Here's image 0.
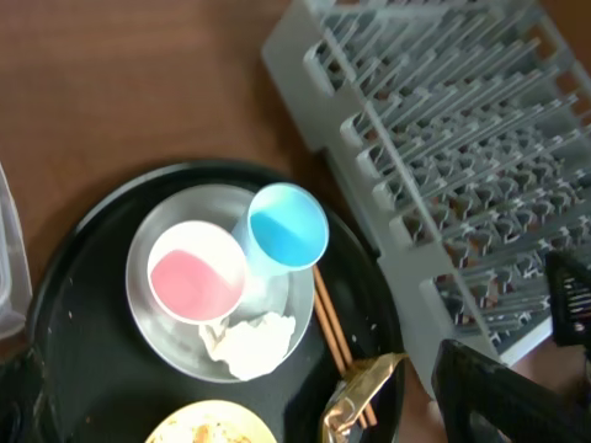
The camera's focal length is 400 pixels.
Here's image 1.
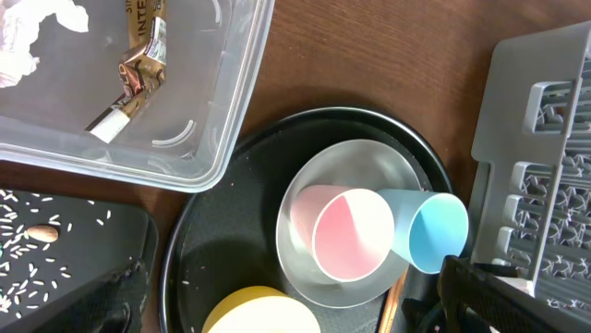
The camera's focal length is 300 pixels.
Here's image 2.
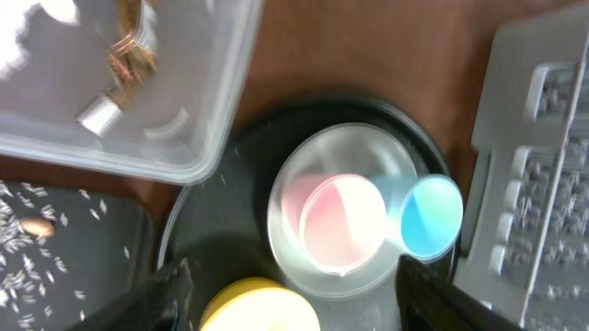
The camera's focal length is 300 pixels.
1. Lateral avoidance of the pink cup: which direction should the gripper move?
left
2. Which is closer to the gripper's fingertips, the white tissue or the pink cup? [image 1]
pink cup
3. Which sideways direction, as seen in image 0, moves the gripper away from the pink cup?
right
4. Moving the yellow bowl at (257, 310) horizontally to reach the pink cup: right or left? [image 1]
right
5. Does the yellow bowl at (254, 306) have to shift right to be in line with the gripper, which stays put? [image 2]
yes
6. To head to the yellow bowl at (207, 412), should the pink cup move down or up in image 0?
down
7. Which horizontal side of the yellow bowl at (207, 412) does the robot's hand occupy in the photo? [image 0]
right
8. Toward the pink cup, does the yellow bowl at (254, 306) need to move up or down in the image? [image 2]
up
